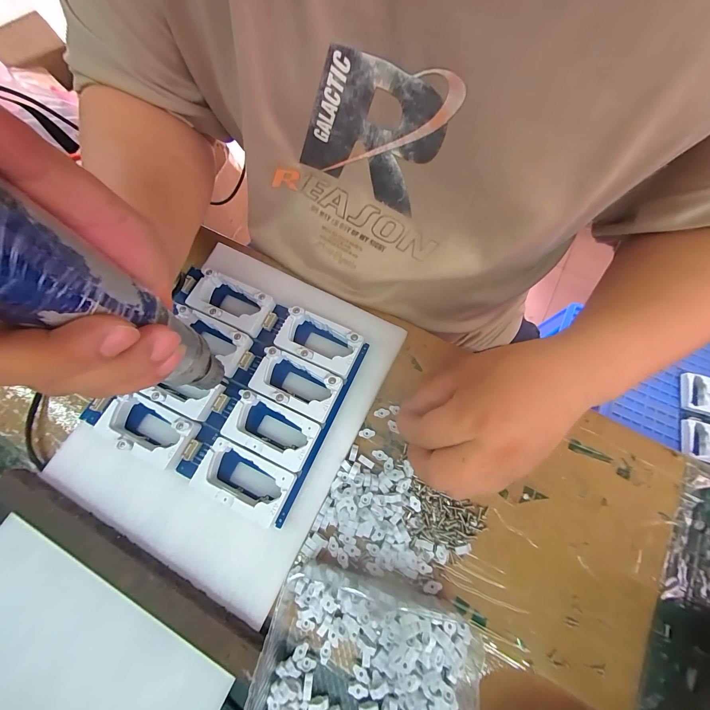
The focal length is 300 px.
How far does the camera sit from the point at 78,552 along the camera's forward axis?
209 millimetres

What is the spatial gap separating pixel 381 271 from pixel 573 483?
0.790ft

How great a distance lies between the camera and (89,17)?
0.685ft

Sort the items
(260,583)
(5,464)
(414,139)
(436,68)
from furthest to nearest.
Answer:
(5,464), (260,583), (414,139), (436,68)

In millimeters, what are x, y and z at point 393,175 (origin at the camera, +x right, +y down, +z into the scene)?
(29, -132, 223)

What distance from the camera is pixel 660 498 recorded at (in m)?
0.245

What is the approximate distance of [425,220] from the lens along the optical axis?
9.15 inches

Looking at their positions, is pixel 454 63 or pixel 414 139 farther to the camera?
pixel 414 139

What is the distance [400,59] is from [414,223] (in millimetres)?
95

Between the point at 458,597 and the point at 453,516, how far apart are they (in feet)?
0.180

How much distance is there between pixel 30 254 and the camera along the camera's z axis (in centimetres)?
9.6

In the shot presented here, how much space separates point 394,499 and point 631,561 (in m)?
0.187

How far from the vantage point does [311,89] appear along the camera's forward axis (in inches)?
7.53

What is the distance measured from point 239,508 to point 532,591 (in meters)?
0.227

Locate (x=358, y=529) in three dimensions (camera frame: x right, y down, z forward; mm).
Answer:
(3, 134, 233)

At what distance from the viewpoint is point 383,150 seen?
0.214 m

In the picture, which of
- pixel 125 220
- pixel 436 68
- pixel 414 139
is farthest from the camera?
pixel 414 139

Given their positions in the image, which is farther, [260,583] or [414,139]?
[260,583]

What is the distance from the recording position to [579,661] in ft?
0.695

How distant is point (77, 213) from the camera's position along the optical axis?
11.9 centimetres

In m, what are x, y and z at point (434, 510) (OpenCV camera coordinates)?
(0.062, 0.121, 0.236)

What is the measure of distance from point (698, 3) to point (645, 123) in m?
0.040

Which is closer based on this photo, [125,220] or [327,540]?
[125,220]
